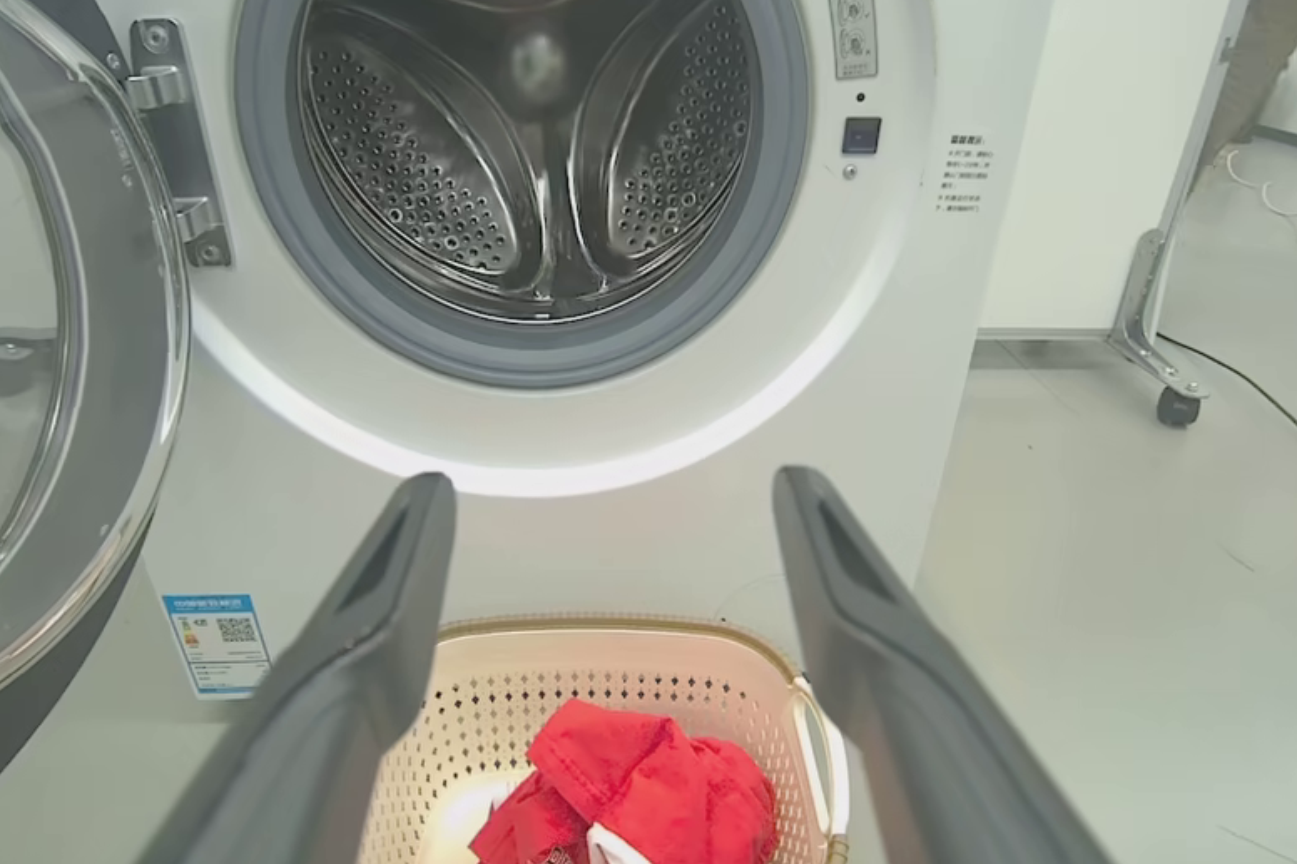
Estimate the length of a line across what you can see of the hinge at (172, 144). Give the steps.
True size ≈ 12.8 cm
Endpoints: (144, 21), (201, 267)
Size in pixels = √((201 - 144)² + (267 - 21)²) = 253 px
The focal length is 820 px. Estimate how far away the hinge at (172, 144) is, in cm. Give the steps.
Depth = focal length × true size / size in pixels = 820 × 12.8 / 253 = 41.5 cm
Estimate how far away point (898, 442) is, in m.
0.552
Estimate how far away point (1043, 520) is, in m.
1.013
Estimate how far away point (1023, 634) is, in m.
0.832
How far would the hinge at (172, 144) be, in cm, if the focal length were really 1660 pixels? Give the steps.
Depth = focal length × true size / size in pixels = 1660 × 12.8 / 253 = 84.0 cm
